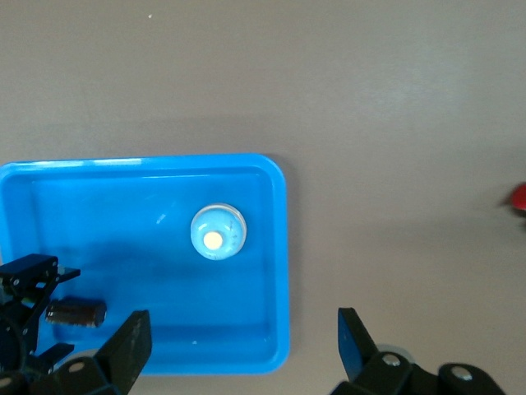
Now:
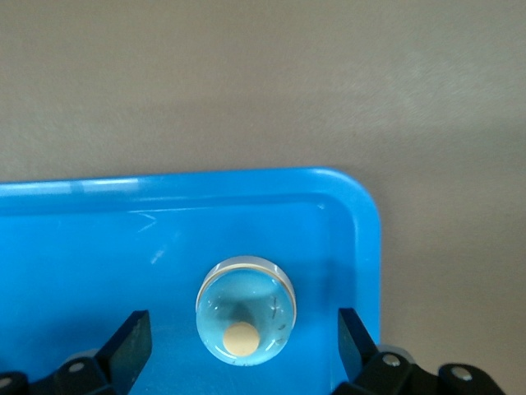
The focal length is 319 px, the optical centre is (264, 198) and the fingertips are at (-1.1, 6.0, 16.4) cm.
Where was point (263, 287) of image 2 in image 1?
[226, 216]
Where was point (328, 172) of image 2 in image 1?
[262, 156]
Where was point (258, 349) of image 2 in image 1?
[222, 246]
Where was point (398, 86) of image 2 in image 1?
[301, 111]
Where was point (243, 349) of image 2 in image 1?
[214, 244]
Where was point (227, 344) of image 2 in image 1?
[205, 242]
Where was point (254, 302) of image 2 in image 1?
[220, 222]
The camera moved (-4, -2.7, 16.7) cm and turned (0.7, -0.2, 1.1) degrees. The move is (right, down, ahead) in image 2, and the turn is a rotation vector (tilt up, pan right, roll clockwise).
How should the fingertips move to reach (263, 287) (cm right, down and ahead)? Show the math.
Match in image 1: (226, 216)
Lens distortion: small
Corrected for the turn = (226, 216) rotated by (-0.7, 0.2, -1.1) degrees = (227, 221)
Shift in y = 221 - 287 = -66 px
Pixels from centre = 221 - 198 = 23 px
Depth = (focal length * move down - pixels from centre * move ahead) / shift = (319 * (-2.7) - 23 * 16.7) / (-66) = (-861.3 - 384.1) / (-66) = -1245.4 / (-66) = 18.9 cm
Right of the camera = (x - centre x) * depth / focal length = (263 - 264) * 18.9 / 319 = -0.1 cm
Down from the camera = (y - centre y) * depth / focal length = (287 - 198) * 18.9 / 319 = 5.3 cm
Offset = (right, down, depth) - fingertips = (-0.1, 5.3, 18.9) - (-1.1, 6.0, 16.4) = (1.0, -0.7, 2.5) cm
Would the fingertips close on that exact spot? no
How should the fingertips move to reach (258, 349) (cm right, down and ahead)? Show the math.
Match in image 1: (222, 246)
Lens distortion: small
Corrected for the turn = (222, 246) rotated by (-0.7, 0.2, -1.1) degrees = (224, 251)
Shift in y = 251 - 349 = -98 px
Pixels from centre = 251 - 198 = 53 px
Depth = (focal length * move down - pixels from centre * move ahead) / shift = (319 * (-2.7) - 53 * 16.7) / (-98) = (-861.3 - 885.1) / (-98) = -1746.4 / (-98) = 17.8 cm
Right of the camera = (x - centre x) * depth / focal length = (258 - 264) * 17.8 / 319 = -0.3 cm
Down from the camera = (y - centre y) * depth / focal length = (349 - 198) * 17.8 / 319 = 8.4 cm
Offset = (right, down, depth) - fingertips = (-0.3, 8.4, 17.8) - (-1.1, 6.0, 16.4) = (0.8, 2.4, 1.4) cm
Would the fingertips close on that exact spot? no
